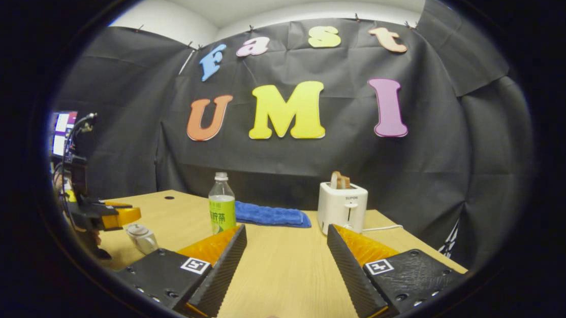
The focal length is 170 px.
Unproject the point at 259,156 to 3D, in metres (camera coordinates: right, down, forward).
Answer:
(-0.110, -0.013, 0.754)

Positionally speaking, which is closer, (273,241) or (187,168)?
(273,241)

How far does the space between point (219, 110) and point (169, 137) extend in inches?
19.77

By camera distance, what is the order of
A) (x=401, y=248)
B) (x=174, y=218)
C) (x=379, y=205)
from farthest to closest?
(x=379, y=205) > (x=174, y=218) > (x=401, y=248)

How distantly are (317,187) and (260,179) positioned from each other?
0.854 feet

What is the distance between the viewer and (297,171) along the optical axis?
0.691 meters

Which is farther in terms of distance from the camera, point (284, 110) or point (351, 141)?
point (284, 110)

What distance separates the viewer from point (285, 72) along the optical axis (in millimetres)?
758

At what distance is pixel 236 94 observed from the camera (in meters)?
0.849

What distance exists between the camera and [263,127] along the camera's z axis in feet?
2.507

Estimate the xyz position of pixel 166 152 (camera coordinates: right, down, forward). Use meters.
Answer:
(-0.886, -0.051, 1.012)

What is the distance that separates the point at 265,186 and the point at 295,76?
0.640 m

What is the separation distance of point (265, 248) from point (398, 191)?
57.4 cm

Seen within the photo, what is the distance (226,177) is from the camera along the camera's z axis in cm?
35.2

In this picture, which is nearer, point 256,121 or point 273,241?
point 273,241

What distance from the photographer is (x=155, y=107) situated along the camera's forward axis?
0.950 m

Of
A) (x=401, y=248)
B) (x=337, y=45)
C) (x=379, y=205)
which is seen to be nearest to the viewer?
(x=401, y=248)

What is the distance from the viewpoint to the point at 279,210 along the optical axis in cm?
62.8

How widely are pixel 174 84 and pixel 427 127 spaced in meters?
1.819

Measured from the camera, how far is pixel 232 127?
822 mm

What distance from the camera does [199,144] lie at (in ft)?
2.914

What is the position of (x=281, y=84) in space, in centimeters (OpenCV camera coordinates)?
(-1.3, -43.4, 75.8)

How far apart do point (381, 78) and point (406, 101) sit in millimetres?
167
